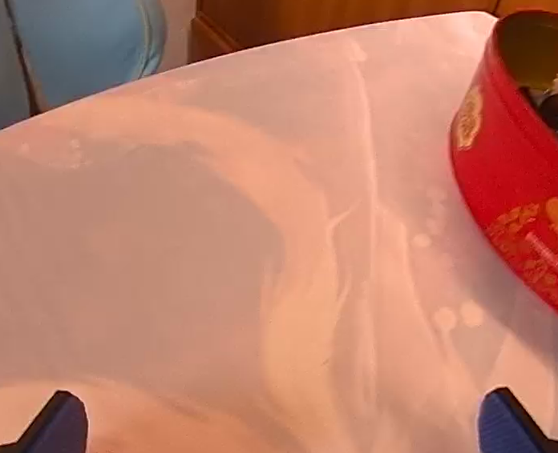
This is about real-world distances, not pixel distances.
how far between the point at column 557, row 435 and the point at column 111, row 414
about 0.218 meters

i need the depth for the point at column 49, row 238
about 0.248 meters

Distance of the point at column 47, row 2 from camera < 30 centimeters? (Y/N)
N

